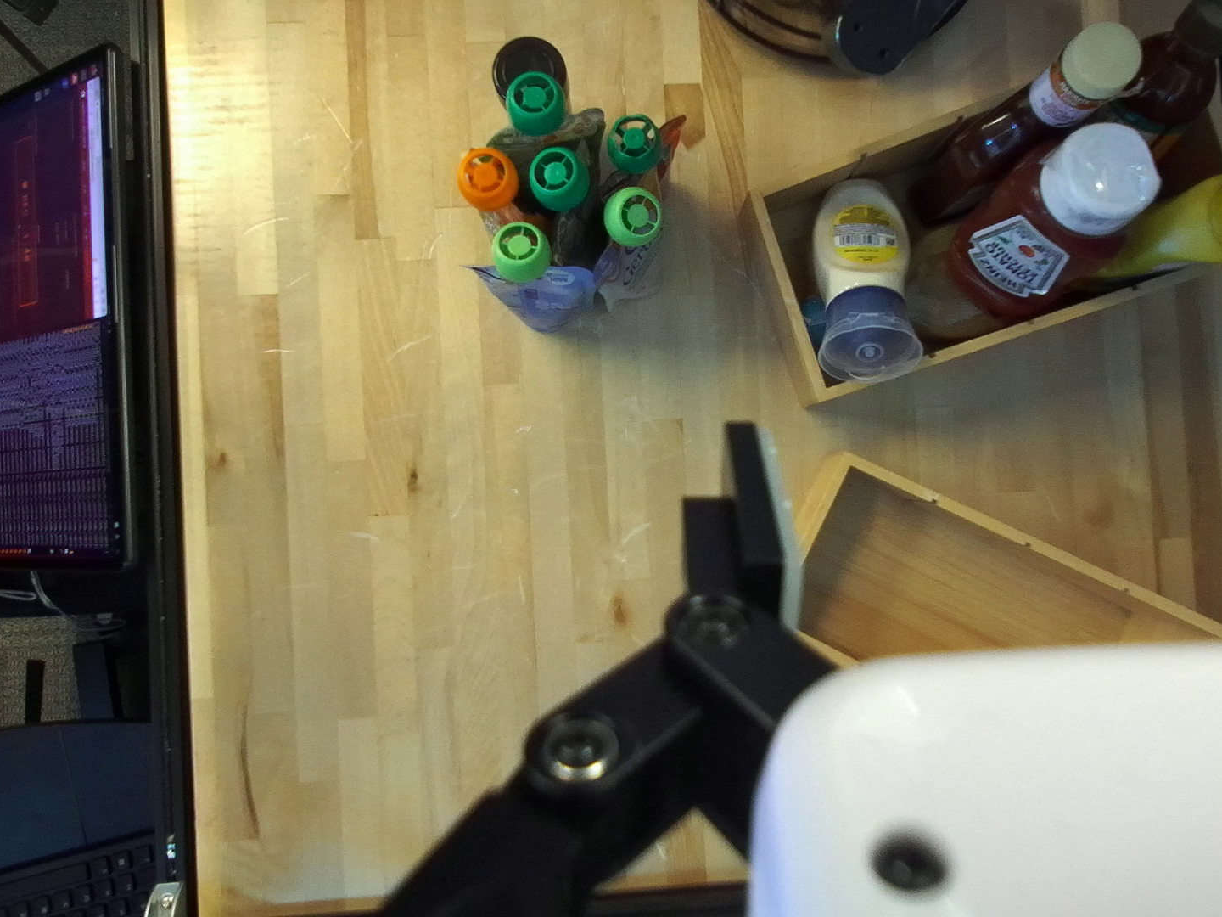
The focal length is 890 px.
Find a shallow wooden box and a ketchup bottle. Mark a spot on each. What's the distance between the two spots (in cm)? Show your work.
Shallow wooden box: at (933, 581), depth ≈ 63.4 cm
Ketchup bottle: at (1035, 240), depth ≈ 50.0 cm
Gap in the image plane ≈ 21.2 cm
Depth gap = 63.4 − 50.0 = 13.4 cm
Straight-line distance = √(gap in the image plane² + depth gap²) = √(21.2² + 13.4²) = 25.1 cm
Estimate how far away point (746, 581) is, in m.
0.11
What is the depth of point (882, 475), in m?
0.58
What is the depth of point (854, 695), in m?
0.08
